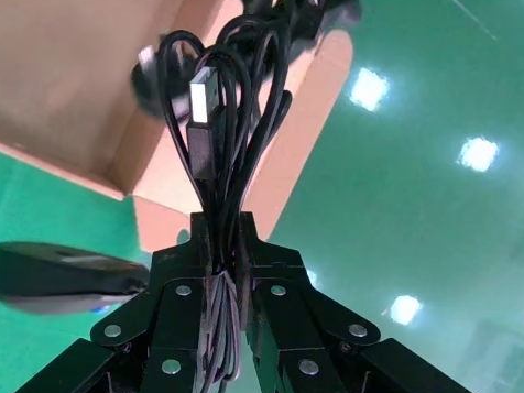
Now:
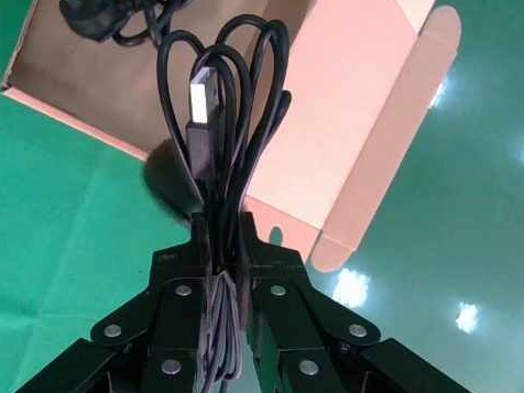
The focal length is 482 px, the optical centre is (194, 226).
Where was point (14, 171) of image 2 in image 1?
out of view
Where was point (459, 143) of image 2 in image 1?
[371, 150]
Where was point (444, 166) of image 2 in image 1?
[357, 172]
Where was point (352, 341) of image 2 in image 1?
on the gripper
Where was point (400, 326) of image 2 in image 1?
hidden
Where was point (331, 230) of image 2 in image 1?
hidden
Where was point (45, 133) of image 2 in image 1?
out of view
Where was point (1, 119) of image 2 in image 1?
out of view
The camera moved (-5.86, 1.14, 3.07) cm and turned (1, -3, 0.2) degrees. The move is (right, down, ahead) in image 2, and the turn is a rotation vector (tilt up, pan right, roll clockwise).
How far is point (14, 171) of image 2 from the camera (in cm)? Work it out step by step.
Match in image 1: out of view, so can't triangulate
Depth: about 37.4 cm
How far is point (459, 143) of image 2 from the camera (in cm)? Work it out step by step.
Match in image 1: (371, 150)
Lens distortion: small
With the camera's turn undone = (371, 150) rotated by (-1, 3, -0.2) degrees = (399, 156)
Shift in x = 399 - 459 = -60 px
Pixels from centre = 399 - 194 = 205 px
Depth = (focal length * move right - pixels from centre * move ahead) / shift = (482 * (-5.86) - 205 * 3.07) / (-60) = (-2824.52 - 629.35) / (-60) = -3453.87 / (-60) = 57.6 cm
